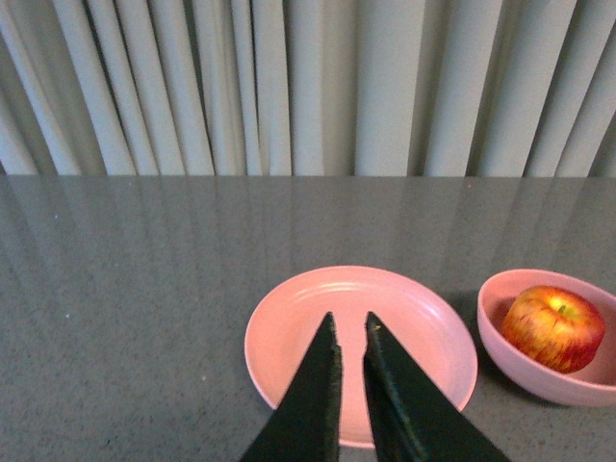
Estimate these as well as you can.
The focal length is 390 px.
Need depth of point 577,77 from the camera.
0.581 meters.
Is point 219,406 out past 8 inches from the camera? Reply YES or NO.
YES.
